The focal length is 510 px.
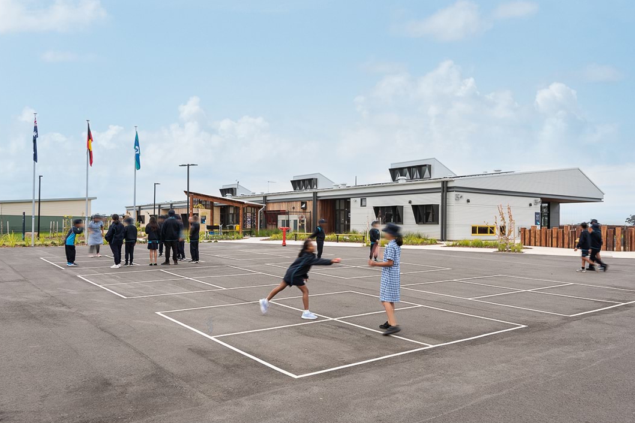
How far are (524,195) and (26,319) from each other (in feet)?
125

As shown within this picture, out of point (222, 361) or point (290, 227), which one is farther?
point (290, 227)

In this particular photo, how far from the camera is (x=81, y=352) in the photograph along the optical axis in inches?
282

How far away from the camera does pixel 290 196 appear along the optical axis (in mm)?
50793

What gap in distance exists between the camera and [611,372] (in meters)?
6.08

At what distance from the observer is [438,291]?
13142mm

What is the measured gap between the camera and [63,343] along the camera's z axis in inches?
301

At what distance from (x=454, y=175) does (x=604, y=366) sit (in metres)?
44.6

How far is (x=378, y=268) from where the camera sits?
19030 mm

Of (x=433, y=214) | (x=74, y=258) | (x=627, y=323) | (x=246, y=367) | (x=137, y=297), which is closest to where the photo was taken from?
(x=246, y=367)

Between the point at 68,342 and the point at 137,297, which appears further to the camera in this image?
the point at 137,297

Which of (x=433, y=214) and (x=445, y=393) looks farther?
(x=433, y=214)

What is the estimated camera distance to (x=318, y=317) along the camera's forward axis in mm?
9696

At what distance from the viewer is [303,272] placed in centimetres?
926

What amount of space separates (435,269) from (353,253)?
27.0 feet

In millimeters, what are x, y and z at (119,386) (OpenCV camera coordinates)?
(-2212, 1968, 5703)

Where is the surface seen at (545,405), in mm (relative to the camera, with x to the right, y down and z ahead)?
(2296, 1964, 5001)

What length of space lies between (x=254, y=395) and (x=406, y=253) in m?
21.7

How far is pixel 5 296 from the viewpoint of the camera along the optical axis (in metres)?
12.1

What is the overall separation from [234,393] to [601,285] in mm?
12664

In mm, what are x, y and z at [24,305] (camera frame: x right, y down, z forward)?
(-6203, 1994, 10876)

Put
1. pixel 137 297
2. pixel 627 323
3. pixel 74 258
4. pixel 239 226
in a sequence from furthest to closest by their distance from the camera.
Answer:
pixel 239 226
pixel 74 258
pixel 137 297
pixel 627 323

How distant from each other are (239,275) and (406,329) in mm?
8825
